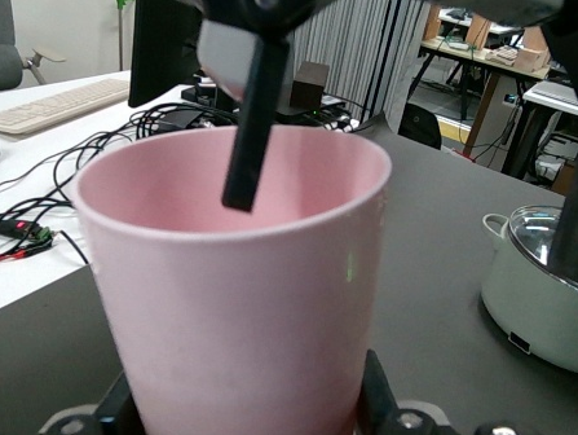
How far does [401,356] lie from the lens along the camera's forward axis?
25.70 inches

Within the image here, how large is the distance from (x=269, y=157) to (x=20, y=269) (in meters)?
0.660

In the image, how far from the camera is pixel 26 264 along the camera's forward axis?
2.297ft

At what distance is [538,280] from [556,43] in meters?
0.552

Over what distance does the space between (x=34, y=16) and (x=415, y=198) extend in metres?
1.981

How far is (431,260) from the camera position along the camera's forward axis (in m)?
0.855

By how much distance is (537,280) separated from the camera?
64.1 cm

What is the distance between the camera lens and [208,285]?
8.4 cm

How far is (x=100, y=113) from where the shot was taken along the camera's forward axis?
1188 mm

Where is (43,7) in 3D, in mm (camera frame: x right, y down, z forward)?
(-1093, -935, 2191)

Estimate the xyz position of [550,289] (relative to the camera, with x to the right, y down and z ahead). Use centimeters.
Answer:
(32.8, 9.0, 62.8)

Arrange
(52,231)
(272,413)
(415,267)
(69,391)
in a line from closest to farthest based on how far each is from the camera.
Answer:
(272,413)
(69,391)
(52,231)
(415,267)

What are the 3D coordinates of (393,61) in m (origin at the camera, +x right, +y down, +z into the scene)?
(0.285, -0.424, 1.353)

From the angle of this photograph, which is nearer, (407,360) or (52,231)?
(407,360)

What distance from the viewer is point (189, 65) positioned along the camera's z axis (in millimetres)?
1040

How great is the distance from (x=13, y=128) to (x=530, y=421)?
1.040m

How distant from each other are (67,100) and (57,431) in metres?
1.230

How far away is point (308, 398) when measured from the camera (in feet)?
0.348

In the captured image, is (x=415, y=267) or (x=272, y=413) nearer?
(x=272, y=413)

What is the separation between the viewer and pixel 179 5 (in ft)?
2.967

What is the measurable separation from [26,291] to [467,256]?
0.697 metres

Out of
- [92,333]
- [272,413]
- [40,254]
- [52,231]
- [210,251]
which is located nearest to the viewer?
[210,251]

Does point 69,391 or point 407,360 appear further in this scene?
point 407,360
